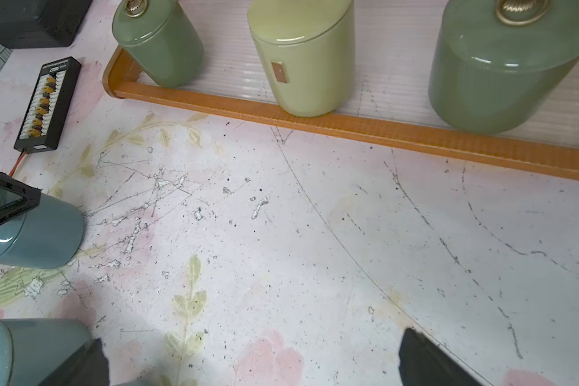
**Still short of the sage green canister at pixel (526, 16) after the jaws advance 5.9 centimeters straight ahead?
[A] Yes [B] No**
A

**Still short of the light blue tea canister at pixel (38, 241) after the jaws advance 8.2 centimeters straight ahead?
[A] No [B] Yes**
B

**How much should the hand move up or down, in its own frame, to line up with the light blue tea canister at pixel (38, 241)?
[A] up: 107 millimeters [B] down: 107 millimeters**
B

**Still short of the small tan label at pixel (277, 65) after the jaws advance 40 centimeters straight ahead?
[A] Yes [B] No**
B

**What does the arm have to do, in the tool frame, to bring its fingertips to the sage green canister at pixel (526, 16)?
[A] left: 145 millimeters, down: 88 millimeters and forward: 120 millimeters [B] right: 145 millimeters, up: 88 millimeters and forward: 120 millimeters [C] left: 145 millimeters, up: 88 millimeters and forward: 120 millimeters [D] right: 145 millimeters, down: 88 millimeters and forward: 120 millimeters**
B

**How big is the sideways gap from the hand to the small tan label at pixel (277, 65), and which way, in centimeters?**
right: 1.9 centimeters

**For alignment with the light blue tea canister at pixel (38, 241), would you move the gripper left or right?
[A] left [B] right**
A

